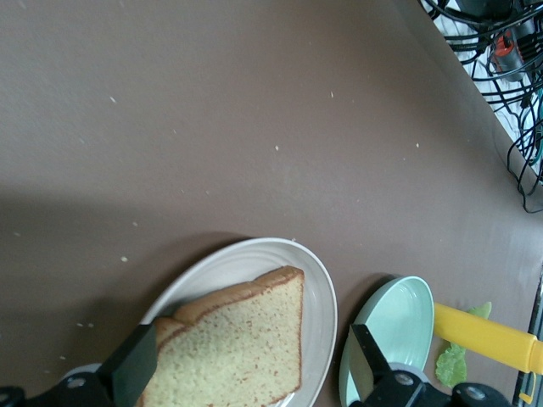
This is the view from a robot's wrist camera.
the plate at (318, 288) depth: 298 mm
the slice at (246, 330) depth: 240 mm
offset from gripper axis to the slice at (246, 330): 10 mm to the left, then 35 mm down
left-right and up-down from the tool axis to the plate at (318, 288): 50 mm to the right, then 23 mm down
